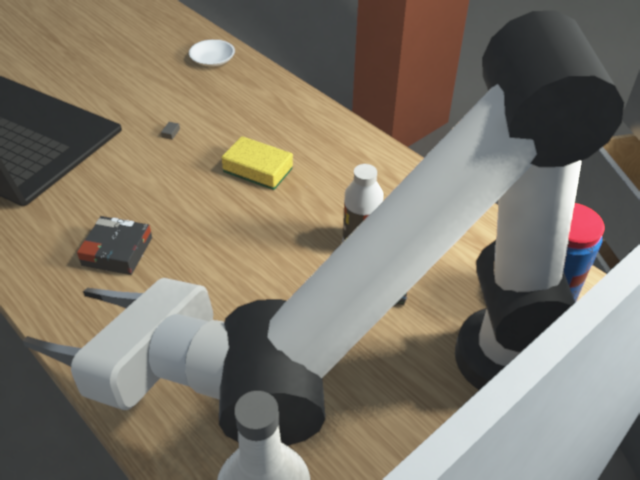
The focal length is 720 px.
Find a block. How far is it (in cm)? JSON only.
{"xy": [170, 130], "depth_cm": 118.9}
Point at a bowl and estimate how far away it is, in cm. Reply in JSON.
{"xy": [212, 52], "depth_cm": 137.3}
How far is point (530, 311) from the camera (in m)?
0.746
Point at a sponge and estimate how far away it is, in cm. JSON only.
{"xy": [257, 163], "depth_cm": 110.3}
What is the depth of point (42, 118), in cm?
120.8
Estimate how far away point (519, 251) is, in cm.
71.0
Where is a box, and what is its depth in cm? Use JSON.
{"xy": [115, 245], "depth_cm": 98.4}
